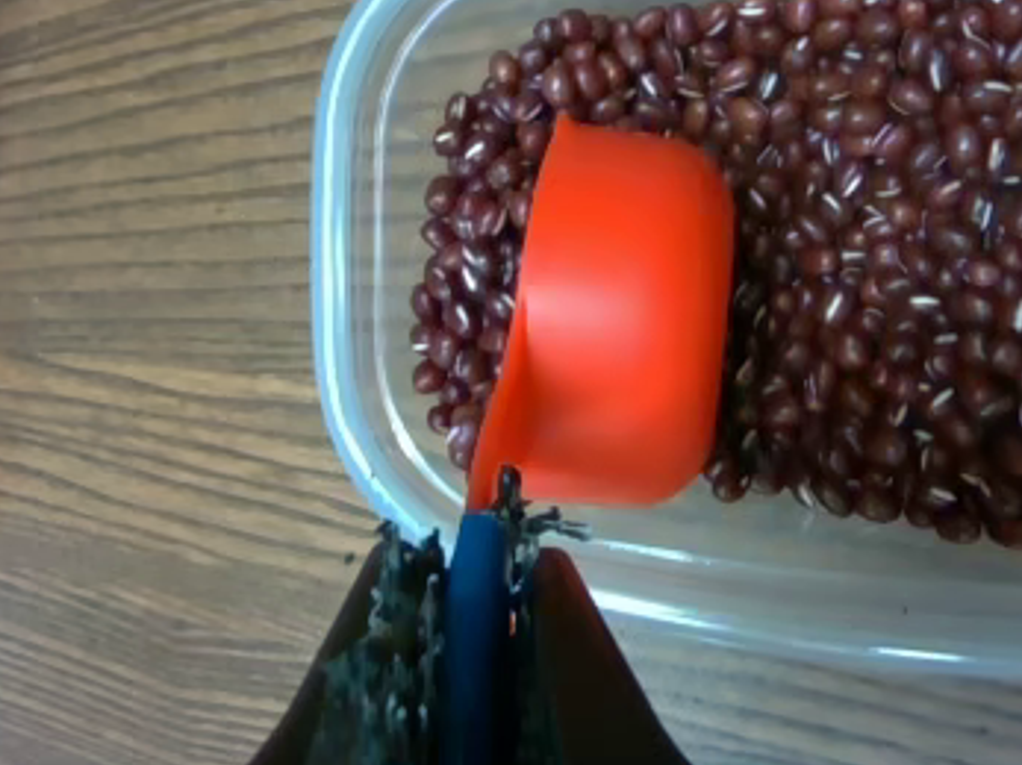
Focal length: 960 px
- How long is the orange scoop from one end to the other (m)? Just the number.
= 0.057
